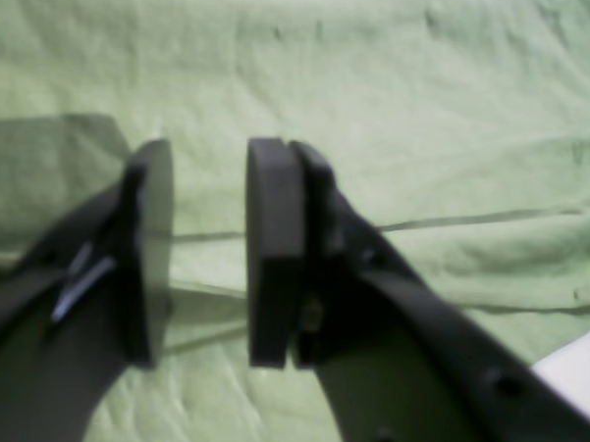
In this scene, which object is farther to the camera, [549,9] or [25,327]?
[549,9]

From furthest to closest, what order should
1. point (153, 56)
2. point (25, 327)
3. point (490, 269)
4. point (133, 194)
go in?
point (490, 269), point (153, 56), point (133, 194), point (25, 327)

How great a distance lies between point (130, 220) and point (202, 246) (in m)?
0.090

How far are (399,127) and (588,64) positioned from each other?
16.6 cm

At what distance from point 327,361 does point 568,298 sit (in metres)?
0.254

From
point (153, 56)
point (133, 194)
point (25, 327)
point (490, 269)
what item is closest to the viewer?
point (25, 327)

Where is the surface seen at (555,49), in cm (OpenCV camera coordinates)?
(14.2, -9.6, 31.6)

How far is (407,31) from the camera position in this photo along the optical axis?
246 millimetres

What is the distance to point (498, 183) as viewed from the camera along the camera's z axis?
277mm

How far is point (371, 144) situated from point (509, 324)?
123 millimetres

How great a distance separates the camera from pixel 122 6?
165 millimetres

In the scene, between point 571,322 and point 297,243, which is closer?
point 297,243

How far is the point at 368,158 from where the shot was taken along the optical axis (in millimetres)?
227

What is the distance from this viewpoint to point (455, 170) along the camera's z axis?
0.852 feet

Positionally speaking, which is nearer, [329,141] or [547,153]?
[329,141]

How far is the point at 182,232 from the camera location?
6.93 inches

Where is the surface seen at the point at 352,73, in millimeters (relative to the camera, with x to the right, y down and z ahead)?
(23, -61, 225)

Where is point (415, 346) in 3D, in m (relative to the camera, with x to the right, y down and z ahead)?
(0.015, 0.016, 0.071)

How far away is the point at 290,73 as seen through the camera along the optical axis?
0.206 m

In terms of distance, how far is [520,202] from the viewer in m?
0.287

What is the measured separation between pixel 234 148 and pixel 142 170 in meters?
0.091

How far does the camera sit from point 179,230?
0.176m

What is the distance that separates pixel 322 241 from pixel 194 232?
97 millimetres
